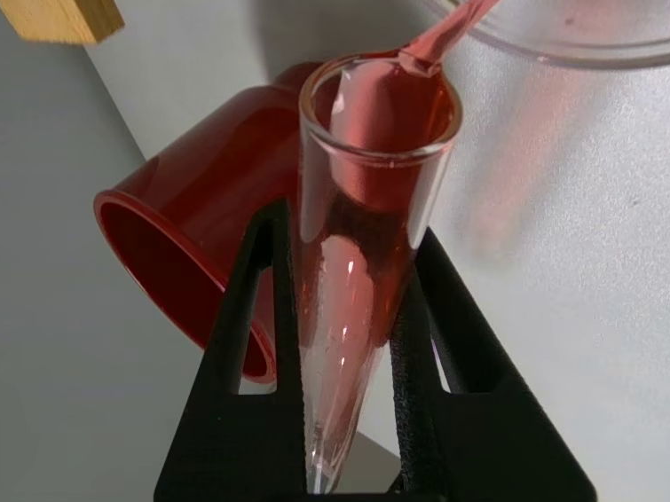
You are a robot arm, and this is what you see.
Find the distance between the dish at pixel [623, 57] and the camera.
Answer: About 97 mm.
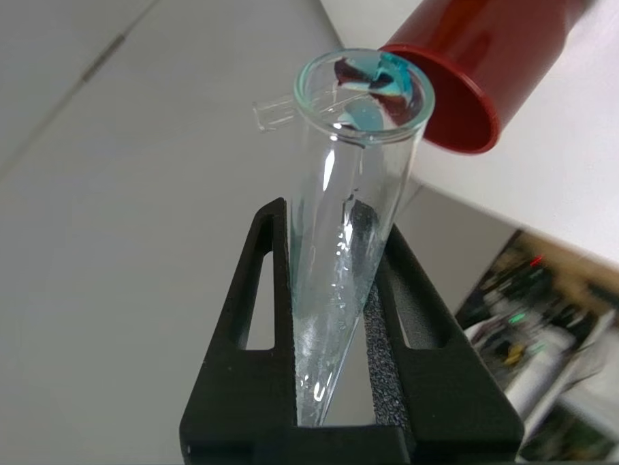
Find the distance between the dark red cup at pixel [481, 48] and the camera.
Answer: About 209 mm.
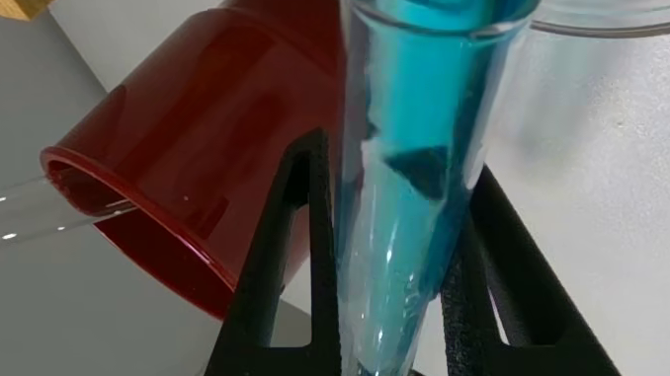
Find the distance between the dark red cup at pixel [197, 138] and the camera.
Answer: About 166 mm.
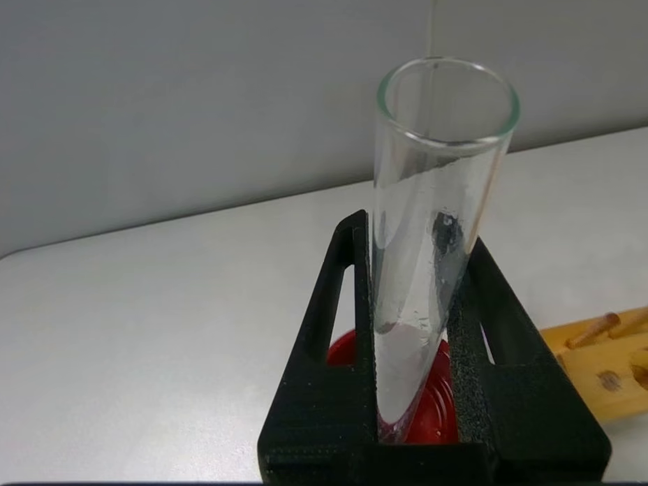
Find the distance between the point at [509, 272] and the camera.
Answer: About 330 mm.
